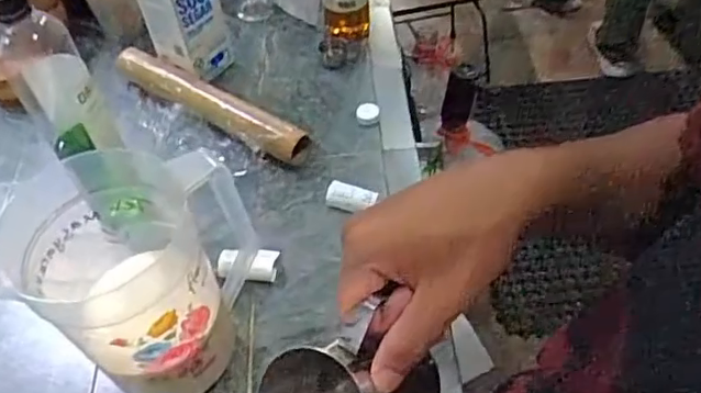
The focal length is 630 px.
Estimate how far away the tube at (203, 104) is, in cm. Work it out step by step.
Opposite edges: (117, 57), (306, 153)
Physical size: about 27.1 cm
Apparent size = sqrt((306 - 117)^2 + (153 - 57)^2) = 212 px
Distance = focal length * physical size / apparent size = 630 * 27.1 / 212 = 80.5 cm
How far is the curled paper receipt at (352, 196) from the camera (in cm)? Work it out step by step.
Opposite edges: (326, 189), (375, 203)
Physical size: about 5.6 cm
Apparent size = sqrt((375 - 326)^2 + (203 - 189)^2) = 51 px
Distance = focal length * physical size / apparent size = 630 * 5.6 / 51 = 69.2 cm
